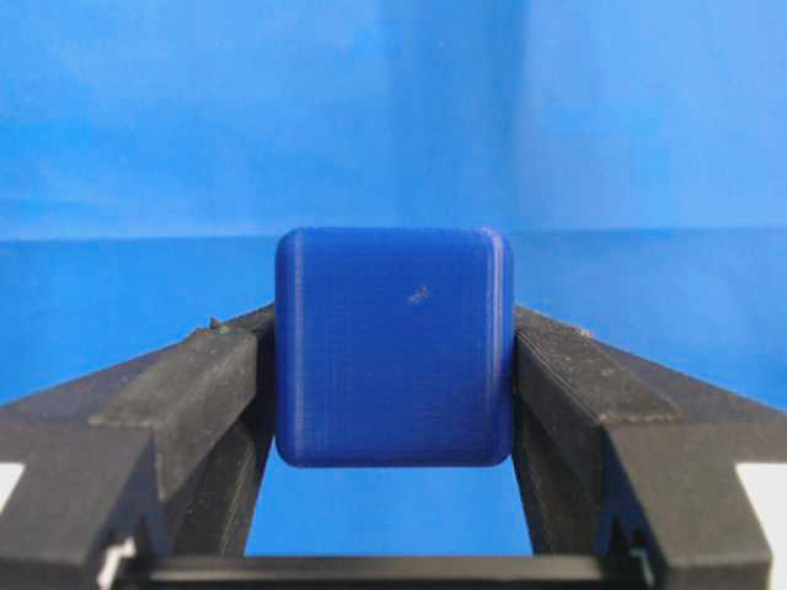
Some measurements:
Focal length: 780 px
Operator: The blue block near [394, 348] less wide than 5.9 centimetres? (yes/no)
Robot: Yes.
